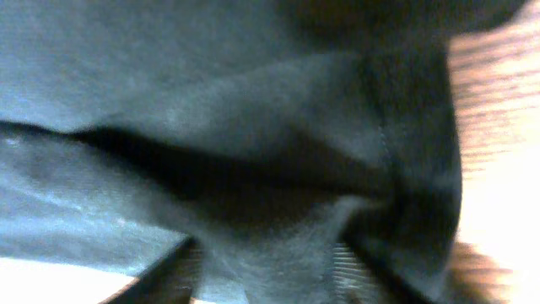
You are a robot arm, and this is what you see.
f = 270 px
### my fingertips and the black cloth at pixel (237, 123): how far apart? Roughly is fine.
Estimated at 0.05 meters.

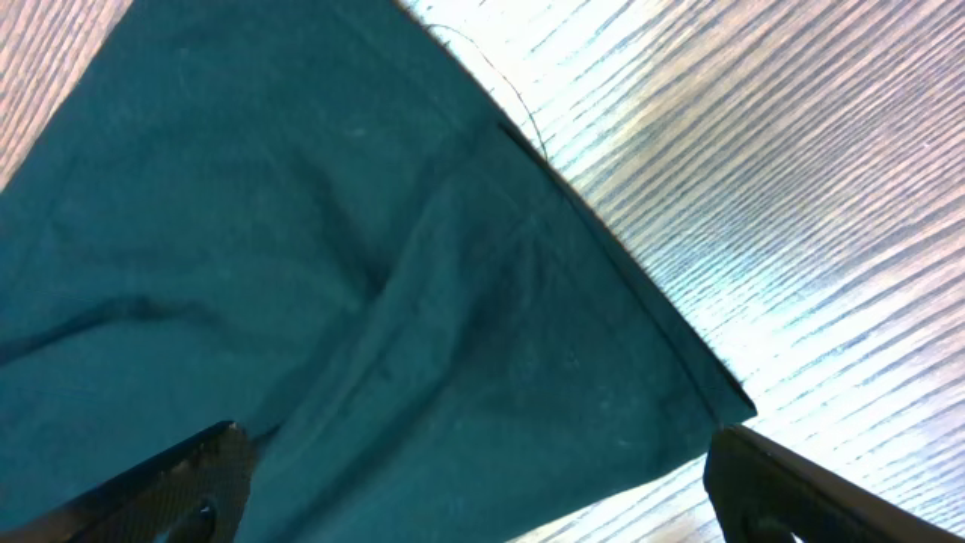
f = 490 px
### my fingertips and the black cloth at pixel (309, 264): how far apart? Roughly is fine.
Estimated at 0.16 meters.

